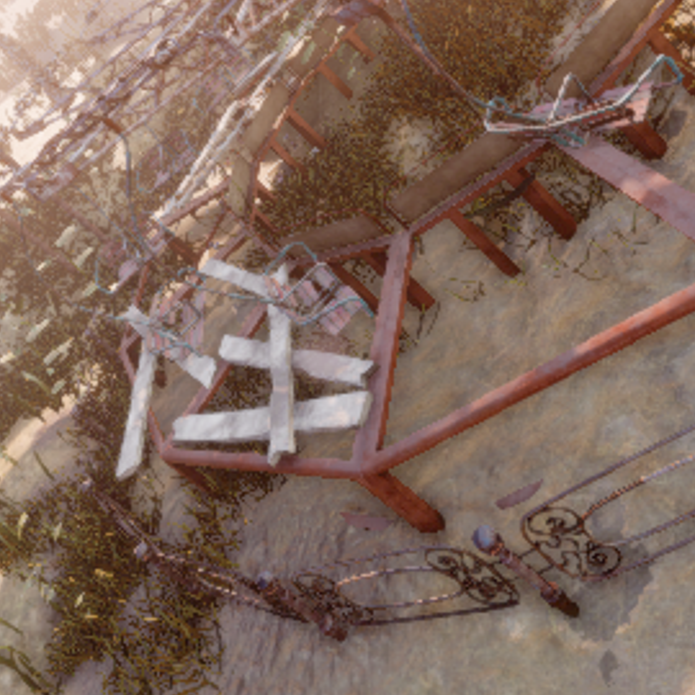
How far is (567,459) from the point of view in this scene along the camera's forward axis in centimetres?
707

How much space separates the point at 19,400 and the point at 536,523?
10512 millimetres

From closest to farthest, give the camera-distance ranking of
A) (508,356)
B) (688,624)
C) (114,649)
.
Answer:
(688,624) → (508,356) → (114,649)

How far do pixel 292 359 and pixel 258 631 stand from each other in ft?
8.08

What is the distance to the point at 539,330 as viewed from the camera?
27.2 feet

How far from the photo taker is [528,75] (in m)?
9.89

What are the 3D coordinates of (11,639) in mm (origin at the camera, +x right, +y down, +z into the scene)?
(-4521, 3794, 11285)

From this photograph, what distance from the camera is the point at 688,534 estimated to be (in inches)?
241

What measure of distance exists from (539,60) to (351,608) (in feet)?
20.8

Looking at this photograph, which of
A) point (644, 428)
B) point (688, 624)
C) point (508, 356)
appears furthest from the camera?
point (508, 356)

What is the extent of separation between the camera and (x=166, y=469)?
1076 cm

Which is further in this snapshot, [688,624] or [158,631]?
[158,631]

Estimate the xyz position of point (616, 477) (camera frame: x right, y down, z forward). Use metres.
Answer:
(1.80, 0.82, 6.67)

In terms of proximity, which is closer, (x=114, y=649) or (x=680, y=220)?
(x=680, y=220)

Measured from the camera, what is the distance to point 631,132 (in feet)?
26.6

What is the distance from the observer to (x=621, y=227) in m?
8.20

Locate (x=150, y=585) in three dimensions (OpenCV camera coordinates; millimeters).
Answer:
(-2262, 2556, 9627)

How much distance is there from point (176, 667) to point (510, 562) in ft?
13.4

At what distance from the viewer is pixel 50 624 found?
36.9 feet

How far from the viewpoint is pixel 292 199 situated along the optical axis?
41.2 feet

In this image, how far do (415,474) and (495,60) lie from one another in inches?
202

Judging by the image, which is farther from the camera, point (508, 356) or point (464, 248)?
point (464, 248)

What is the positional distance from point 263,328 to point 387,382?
4494mm
